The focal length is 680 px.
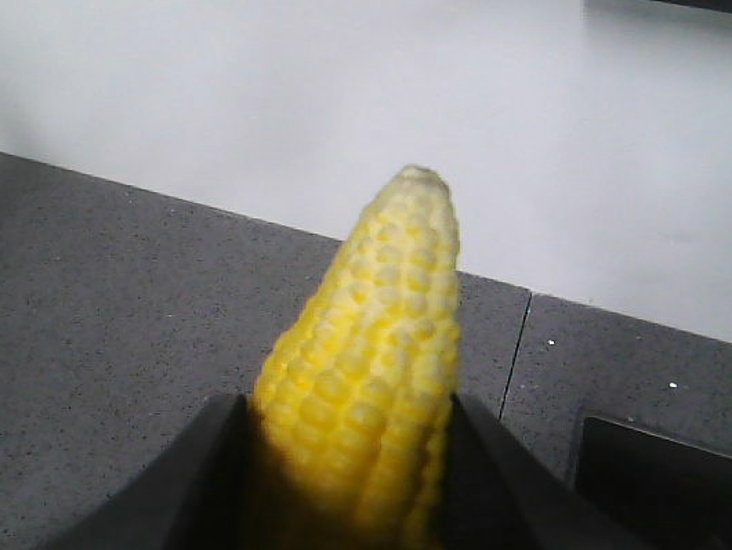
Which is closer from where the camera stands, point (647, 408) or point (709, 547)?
point (709, 547)

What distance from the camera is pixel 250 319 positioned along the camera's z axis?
59.0 centimetres

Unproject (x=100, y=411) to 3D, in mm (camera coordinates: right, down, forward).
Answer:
(-210, 108, 535)

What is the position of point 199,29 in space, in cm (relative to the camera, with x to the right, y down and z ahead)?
(-12.4, -18.3, 50.6)

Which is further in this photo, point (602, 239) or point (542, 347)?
point (542, 347)

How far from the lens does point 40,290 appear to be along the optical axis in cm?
61.1

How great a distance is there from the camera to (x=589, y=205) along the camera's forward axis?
508 mm

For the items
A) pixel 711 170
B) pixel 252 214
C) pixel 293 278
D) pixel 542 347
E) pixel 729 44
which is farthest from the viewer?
pixel 252 214

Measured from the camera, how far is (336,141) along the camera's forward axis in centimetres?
54.5

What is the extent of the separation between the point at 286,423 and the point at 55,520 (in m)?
0.454

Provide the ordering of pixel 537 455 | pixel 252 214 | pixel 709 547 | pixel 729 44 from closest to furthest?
pixel 729 44
pixel 709 547
pixel 537 455
pixel 252 214

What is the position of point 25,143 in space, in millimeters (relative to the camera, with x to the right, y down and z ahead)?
(-353, -137, 699)

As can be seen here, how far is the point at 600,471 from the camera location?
0.499m

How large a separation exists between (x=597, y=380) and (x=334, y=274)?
0.481m

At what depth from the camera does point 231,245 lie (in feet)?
2.109

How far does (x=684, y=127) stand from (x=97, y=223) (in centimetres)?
51.7

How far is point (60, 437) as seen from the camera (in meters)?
0.521

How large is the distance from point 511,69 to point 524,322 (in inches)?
9.00

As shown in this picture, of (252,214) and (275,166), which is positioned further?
(252,214)

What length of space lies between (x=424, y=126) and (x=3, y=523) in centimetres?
41.6

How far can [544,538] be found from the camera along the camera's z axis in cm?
7.4

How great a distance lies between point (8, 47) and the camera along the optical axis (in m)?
0.595

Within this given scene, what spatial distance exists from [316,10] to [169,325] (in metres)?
0.291
